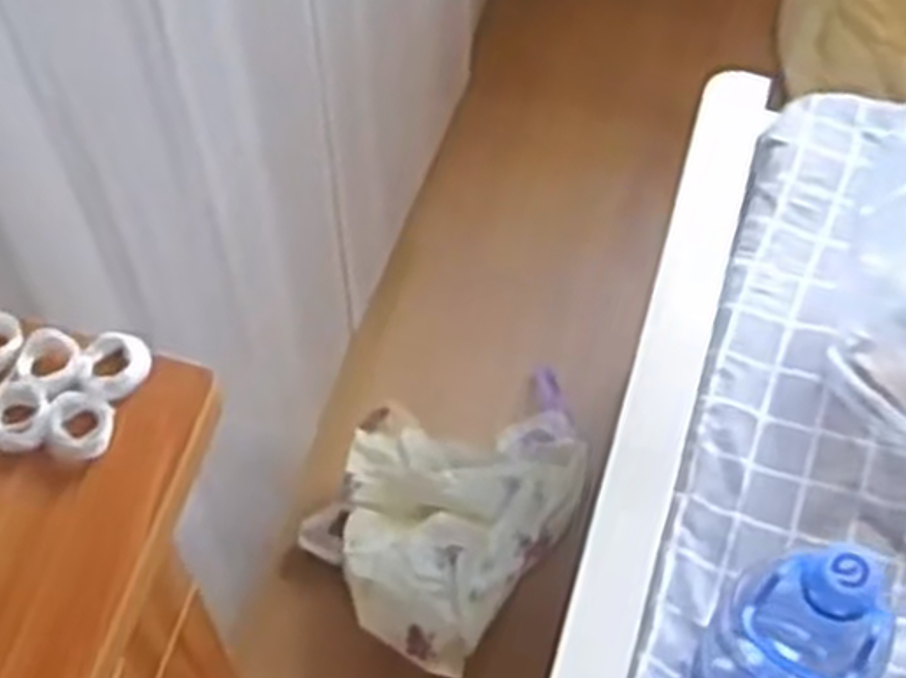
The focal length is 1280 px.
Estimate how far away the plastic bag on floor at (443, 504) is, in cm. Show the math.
Edges: (546, 369), (360, 628)
Real span ~ 33.4 cm
Span in the image = sqrt((546 - 360)**2 + (628 - 369)**2) = 319 px
Depth = focal length * real span / span in the image = 1280 * 33.4 / 319 = 134.0 cm
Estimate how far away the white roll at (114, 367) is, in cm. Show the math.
Edges: (129, 333), (102, 398)
Real span ~ 3.1 cm
Span in the image = sqrt((129 - 102)**2 + (398 - 333)**2) = 70 px
Depth = focal length * real span / span in the image = 1280 * 3.1 / 70 = 56.7 cm
